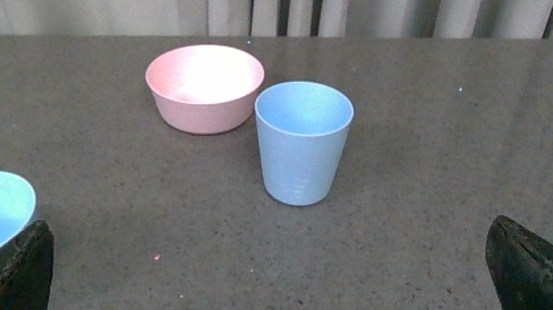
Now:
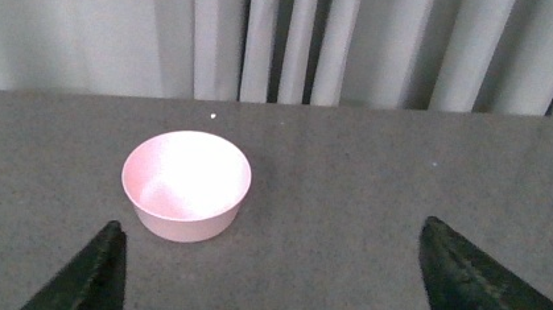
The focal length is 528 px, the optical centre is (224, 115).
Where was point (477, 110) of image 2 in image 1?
[476, 35]
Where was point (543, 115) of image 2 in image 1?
[540, 38]
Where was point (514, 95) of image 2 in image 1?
[510, 21]
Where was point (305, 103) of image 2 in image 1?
[313, 35]
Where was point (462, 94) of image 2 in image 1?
[461, 21]
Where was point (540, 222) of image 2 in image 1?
[537, 116]
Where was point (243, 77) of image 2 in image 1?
[254, 13]
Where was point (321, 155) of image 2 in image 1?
[329, 73]
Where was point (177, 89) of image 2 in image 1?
[192, 27]
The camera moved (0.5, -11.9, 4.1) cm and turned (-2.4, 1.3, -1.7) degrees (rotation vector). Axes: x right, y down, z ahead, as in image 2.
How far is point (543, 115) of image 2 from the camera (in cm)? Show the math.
In image 1: (540, 38)
Lens distortion: small
With the camera's turn undone = (540, 38) rotated by (2.4, -1.3, 1.7) degrees = (528, 26)
Shift in y = 26 - 115 = -89 px
Pixels from centre = 26 - 115 = -89 px
Depth = (focal length * move down - pixels from centre * move ahead) / shift = (528 * (-11.9) - (-89) * 4.1) / (-89) = (-6283.2 - (-364.9)) / (-89) = -5918.3 / (-89) = 66.5 cm
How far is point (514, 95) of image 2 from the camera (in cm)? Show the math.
In image 1: (510, 21)
Lens distortion: small
With the camera's turn undone = (510, 21) rotated by (2.4, -1.3, 1.7) degrees = (500, 8)
Shift in y = 8 - 95 = -87 px
Pixels from centre = 8 - 115 = -107 px
Depth = (focal length * move down - pixels from centre * move ahead) / shift = (528 * (-11.9) - (-107) * 4.1) / (-87) = (-6283.2 - (-438.7)) / (-87) = -5844.5 / (-87) = 67.2 cm
